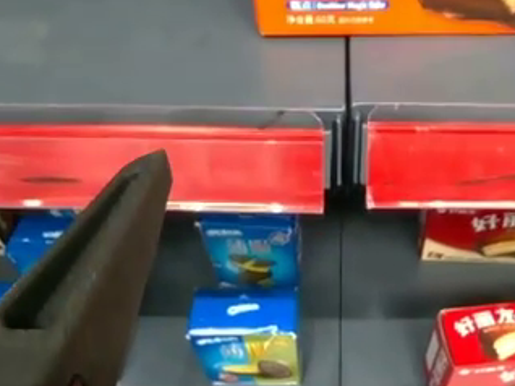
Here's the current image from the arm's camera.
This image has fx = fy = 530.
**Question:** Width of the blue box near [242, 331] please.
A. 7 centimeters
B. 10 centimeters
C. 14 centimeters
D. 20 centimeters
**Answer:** B

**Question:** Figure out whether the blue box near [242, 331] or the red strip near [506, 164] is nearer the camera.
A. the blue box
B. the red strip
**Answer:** B

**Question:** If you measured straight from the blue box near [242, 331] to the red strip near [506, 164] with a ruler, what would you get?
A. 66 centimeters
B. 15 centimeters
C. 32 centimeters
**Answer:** C

